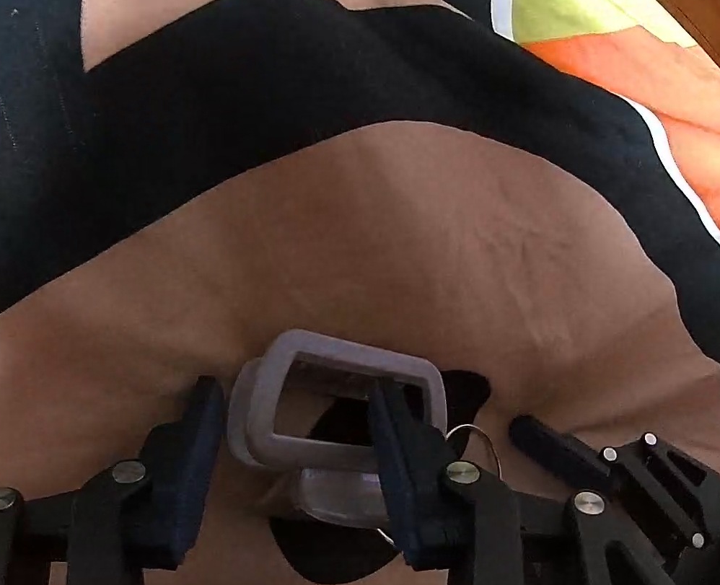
Point to the bedspread. (Use "None" if it's out of view.)
Answer:
(x=433, y=236)
